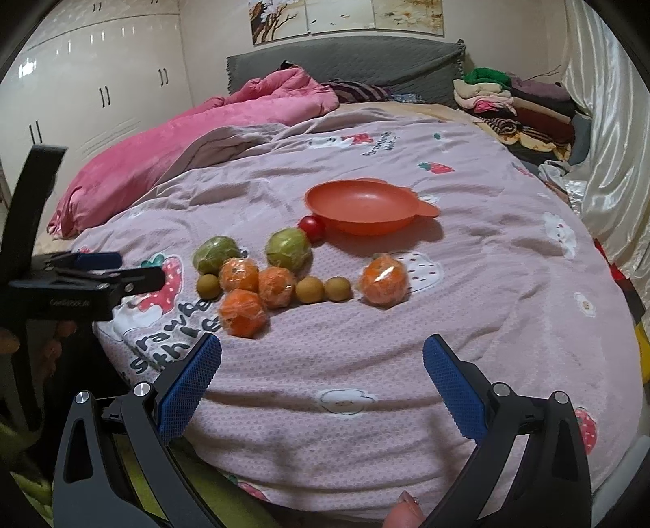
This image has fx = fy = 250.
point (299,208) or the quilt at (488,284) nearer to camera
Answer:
The quilt at (488,284).
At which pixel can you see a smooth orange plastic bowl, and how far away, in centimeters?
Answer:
(366,205), 32.1 cm
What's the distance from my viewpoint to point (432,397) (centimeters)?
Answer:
It's about 13.7 cm away.
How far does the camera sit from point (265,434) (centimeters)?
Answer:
I'd estimate 13.7 cm.
